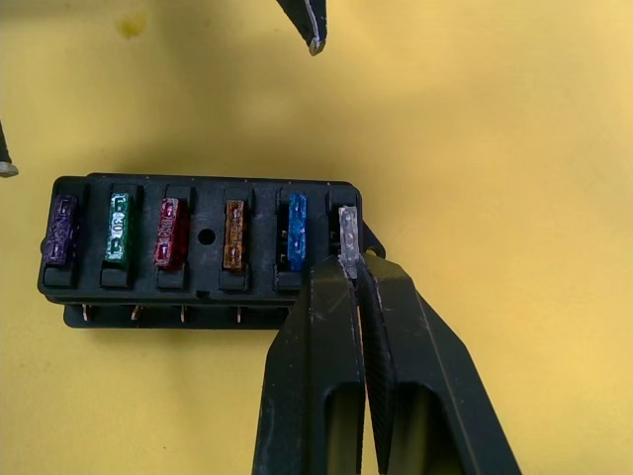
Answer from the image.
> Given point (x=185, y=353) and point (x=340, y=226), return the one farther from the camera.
Point (x=185, y=353).
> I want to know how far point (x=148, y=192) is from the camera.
11.7 centimeters.
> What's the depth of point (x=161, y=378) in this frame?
12.0 centimeters.
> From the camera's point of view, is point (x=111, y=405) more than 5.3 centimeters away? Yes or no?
Yes.
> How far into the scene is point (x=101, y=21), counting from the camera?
15.0 centimeters.
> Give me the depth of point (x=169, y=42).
15.0 centimeters.
